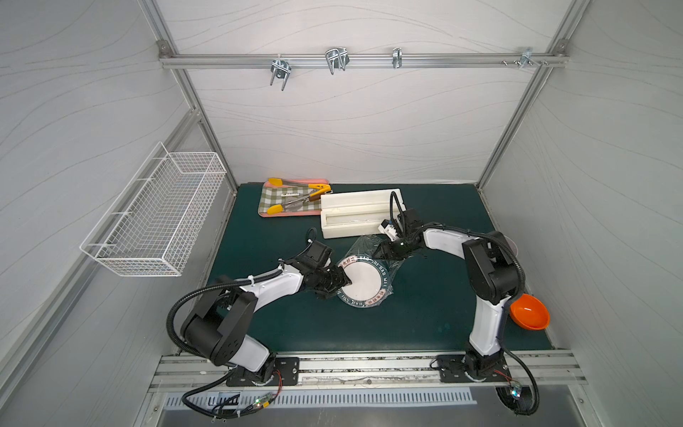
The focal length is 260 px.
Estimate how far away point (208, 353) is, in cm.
42.6
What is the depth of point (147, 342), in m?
0.707
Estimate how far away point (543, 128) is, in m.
0.897
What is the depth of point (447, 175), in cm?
123.6
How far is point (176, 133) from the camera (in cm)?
83.0
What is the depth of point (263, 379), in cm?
65.8
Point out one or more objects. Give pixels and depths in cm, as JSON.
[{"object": "white slotted vent strip", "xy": [468, 395], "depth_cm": 71.3}, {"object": "white wire basket", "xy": [149, 230], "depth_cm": 68.0}, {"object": "pink tray checkered cloth", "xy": [291, 198], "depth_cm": 117.3}, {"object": "yellow handled tongs", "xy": [315, 191], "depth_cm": 116.7}]
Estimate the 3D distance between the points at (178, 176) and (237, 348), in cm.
59.4
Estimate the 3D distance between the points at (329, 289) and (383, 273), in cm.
23.2
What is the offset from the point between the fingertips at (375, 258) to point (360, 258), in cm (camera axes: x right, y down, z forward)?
-5.6, 0.0, 0.8
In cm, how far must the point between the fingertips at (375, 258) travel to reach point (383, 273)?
6.1
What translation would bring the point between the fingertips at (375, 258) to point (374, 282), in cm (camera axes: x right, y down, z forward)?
-1.1, 7.4, -5.0
